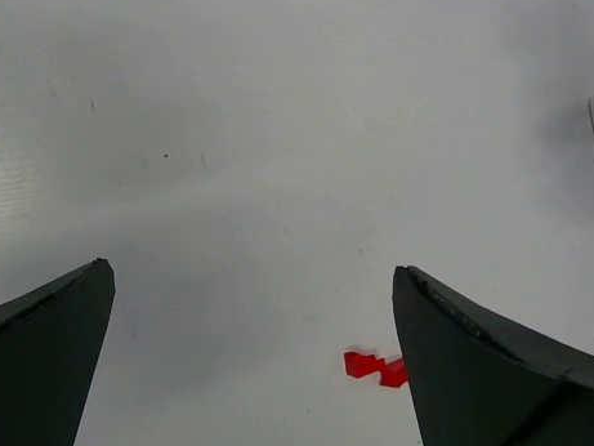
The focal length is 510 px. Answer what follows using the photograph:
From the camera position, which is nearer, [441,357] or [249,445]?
[441,357]

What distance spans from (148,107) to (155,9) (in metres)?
0.073

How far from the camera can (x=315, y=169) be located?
43.0cm

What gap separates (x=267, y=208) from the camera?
0.406 m

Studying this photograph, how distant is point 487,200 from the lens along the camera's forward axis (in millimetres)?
538

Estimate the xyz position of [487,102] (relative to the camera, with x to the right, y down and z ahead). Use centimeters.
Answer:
(20.2, -12.8, 54.1)

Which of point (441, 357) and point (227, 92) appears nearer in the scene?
point (441, 357)

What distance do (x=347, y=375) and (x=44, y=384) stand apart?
364 millimetres

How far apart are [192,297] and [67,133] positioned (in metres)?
0.145

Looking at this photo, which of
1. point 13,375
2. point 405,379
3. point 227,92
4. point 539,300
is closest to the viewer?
point 13,375

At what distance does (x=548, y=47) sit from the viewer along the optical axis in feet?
1.961

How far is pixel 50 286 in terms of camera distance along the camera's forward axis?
0.389 ft

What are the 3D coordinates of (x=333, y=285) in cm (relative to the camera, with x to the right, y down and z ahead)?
(3.0, 5.3, 43.7)

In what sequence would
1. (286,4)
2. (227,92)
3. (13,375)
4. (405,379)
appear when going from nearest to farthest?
(13,375)
(227,92)
(286,4)
(405,379)

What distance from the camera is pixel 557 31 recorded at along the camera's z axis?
60.7cm

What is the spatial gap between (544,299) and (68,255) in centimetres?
50.6

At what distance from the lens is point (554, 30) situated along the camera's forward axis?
23.78 inches

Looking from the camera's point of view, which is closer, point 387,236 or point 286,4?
point 286,4

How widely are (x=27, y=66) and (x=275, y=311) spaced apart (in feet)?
0.826

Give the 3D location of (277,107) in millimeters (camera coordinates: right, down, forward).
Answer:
(-16, -95, 412)

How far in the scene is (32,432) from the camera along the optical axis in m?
0.101

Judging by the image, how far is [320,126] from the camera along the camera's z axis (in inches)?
17.03

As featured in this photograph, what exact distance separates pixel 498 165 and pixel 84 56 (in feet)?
1.383
